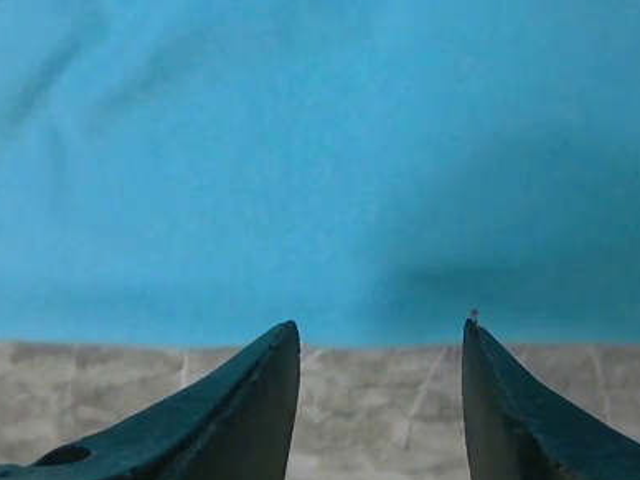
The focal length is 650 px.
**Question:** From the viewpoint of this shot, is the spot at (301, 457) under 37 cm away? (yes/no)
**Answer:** Yes.

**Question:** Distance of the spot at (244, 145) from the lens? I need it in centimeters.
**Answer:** 17.7 cm.

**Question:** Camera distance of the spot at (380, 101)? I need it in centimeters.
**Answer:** 15.9 cm.

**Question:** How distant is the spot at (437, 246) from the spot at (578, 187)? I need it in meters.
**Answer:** 0.039 m.

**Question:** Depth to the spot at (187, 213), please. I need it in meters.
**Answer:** 0.191 m.

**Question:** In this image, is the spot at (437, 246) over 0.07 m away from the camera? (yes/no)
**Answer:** Yes.

